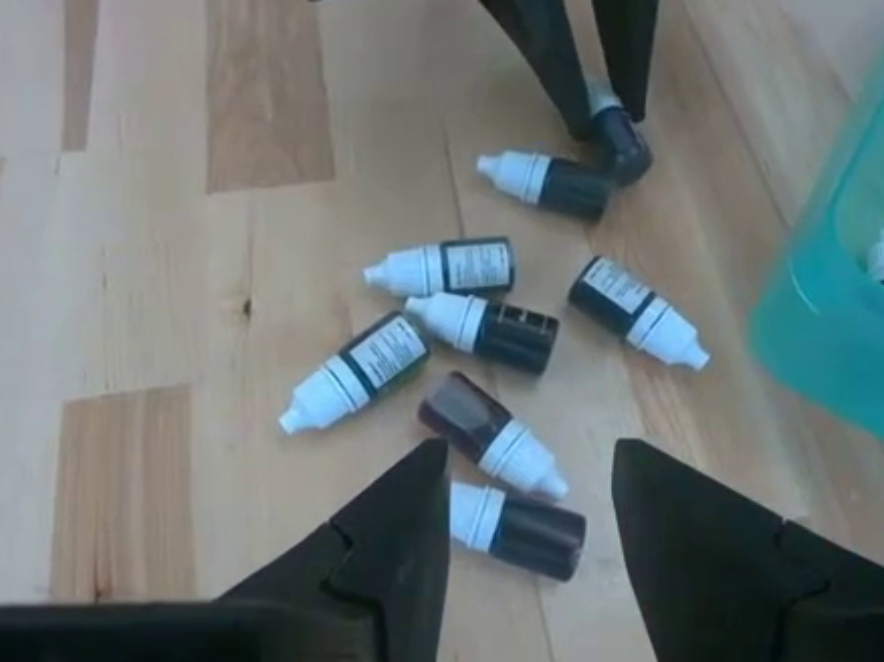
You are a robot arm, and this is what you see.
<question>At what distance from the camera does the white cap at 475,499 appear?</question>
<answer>From where the picture was taken, the white cap at 475,499 is about 0.181 m away.</answer>
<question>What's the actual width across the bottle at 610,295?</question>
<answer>Edge to edge, the bottle at 610,295 spans 0.017 m.</answer>
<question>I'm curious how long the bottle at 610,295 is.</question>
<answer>End to end, the bottle at 610,295 spans about 0.049 m.</answer>
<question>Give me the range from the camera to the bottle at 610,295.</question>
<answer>In this image, the depth of the bottle at 610,295 is roughly 0.208 m.</answer>
